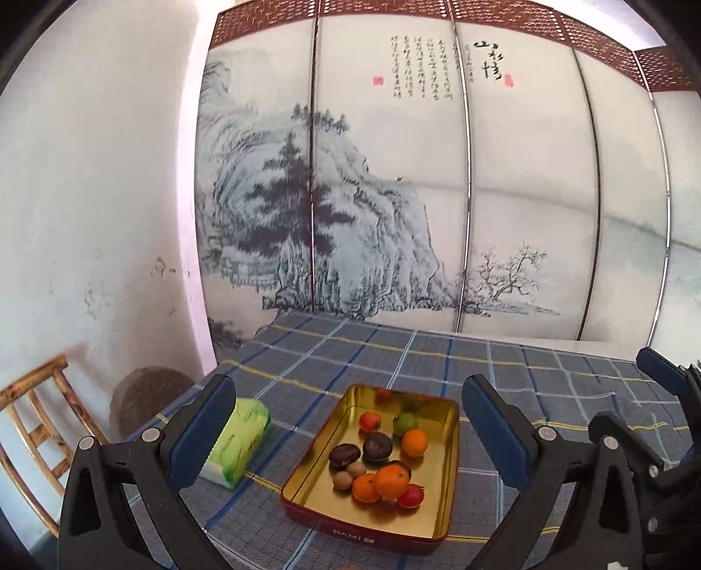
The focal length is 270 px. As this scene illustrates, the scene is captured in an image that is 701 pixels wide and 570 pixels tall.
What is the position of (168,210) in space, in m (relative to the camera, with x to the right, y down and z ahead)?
(-0.699, -0.339, 0.840)

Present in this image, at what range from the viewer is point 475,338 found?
680 millimetres

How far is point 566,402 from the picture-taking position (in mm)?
377

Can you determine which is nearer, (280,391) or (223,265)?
(280,391)

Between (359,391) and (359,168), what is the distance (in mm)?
639

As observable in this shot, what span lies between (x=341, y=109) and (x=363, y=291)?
59.8cm

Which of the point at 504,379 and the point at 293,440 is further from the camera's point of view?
the point at 504,379

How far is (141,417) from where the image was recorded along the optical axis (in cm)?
63.4

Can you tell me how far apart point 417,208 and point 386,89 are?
1.346 feet

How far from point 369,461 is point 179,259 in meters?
1.024

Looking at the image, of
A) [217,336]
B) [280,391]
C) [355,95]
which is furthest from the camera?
[217,336]

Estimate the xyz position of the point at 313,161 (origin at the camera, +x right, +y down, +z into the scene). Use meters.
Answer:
(-0.109, -0.427, 0.763)

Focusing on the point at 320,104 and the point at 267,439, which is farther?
the point at 320,104

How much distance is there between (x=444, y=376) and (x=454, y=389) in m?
0.047

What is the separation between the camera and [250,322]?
0.987 metres

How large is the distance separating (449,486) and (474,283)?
673mm

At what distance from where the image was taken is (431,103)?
0.649 m

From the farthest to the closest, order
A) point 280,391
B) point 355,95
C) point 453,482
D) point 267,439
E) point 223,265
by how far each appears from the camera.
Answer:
point 223,265 → point 355,95 → point 280,391 → point 267,439 → point 453,482

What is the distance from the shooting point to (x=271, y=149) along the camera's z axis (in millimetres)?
768

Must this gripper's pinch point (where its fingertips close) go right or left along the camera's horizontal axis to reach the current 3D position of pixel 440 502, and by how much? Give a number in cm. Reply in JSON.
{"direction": "right", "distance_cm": 11.1}

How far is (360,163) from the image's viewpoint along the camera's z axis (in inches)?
29.37

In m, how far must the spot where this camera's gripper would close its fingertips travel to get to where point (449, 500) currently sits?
0.233

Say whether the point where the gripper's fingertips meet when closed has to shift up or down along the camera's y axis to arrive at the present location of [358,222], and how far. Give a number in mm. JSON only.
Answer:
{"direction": "up", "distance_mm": 267}

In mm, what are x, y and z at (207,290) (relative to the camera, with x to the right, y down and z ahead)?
(-568, -28, 985)

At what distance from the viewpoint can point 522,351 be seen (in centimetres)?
59.3

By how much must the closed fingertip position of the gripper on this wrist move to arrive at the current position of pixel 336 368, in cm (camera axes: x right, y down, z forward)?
(-2.6, 11.3, 41.7)

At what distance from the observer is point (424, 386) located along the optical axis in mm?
484
